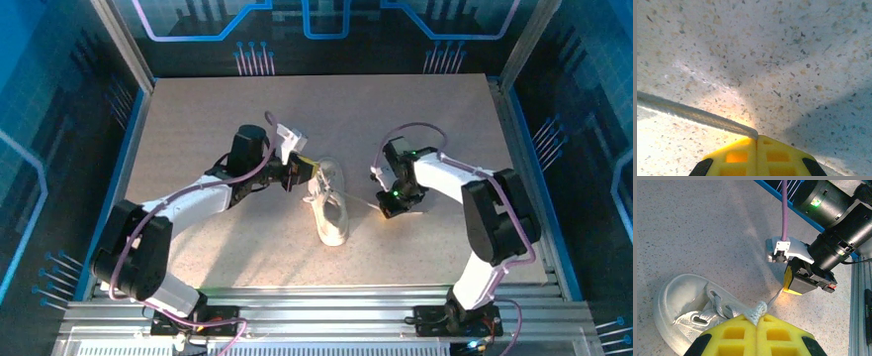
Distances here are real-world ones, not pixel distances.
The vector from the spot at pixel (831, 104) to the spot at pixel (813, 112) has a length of 1 cm.
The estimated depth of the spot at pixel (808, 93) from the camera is 8 cm.
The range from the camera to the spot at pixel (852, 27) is 7 cm.
